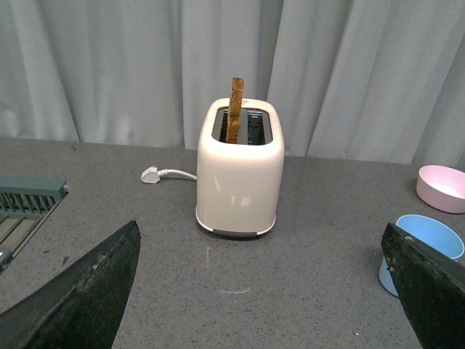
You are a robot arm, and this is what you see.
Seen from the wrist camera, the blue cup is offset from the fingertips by 265 millimeters right.
